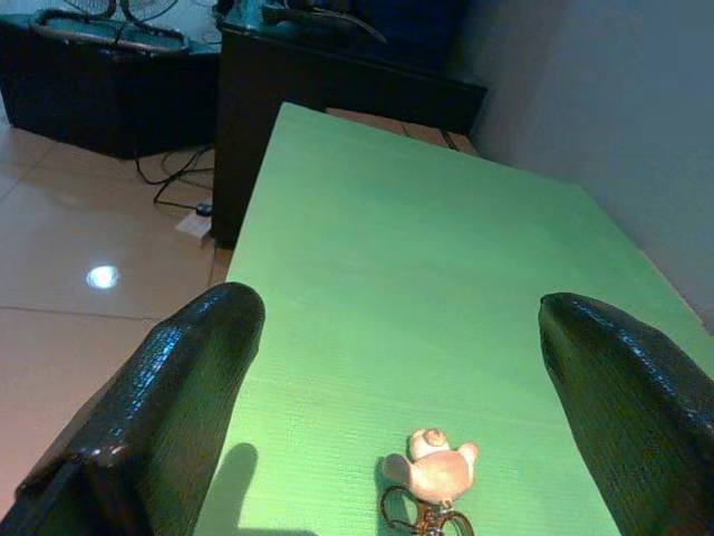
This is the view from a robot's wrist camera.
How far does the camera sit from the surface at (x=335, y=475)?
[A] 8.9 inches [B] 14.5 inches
A
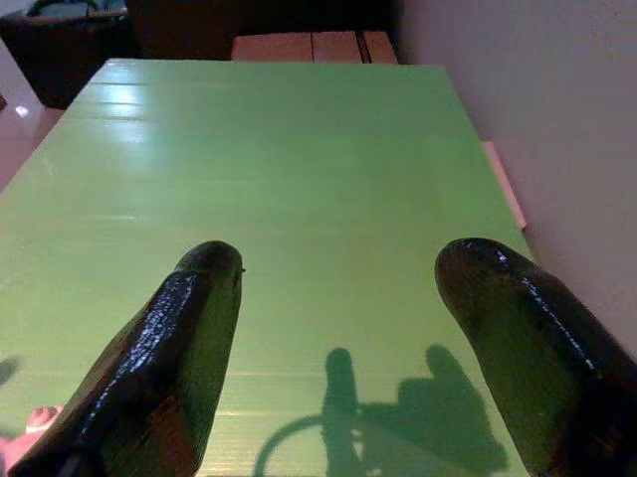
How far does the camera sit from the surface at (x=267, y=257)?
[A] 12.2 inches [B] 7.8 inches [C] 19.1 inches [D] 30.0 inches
A
